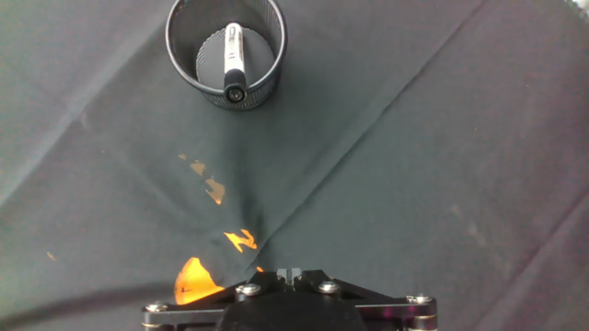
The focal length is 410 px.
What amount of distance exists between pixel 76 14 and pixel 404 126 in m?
0.33

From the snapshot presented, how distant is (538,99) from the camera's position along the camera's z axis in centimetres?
41.8

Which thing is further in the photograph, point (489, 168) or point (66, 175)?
point (489, 168)

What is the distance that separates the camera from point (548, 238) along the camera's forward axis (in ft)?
1.35

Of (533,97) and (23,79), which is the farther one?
(533,97)

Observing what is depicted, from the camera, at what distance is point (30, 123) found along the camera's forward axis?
386 millimetres

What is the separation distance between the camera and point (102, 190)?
0.39 m

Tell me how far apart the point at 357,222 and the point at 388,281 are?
0.211 ft

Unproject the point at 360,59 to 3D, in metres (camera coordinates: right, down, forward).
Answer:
(0.062, -0.101, 0.409)

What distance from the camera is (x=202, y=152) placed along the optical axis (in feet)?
1.29

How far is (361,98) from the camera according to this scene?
16.02 inches

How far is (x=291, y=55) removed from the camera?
0.40m

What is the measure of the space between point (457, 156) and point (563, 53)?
15.3cm

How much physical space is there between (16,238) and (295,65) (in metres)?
0.30

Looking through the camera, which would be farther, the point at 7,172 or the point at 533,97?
the point at 533,97

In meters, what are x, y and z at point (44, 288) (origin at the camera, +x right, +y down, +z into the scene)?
(-0.229, 0.115, 0.379)

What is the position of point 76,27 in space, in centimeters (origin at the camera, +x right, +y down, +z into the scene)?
(-20.7, -12.7, 39.2)

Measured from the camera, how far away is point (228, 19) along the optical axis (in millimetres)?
381

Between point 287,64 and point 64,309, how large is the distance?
306 mm

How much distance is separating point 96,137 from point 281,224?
0.19 m

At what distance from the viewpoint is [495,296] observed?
40.6 centimetres
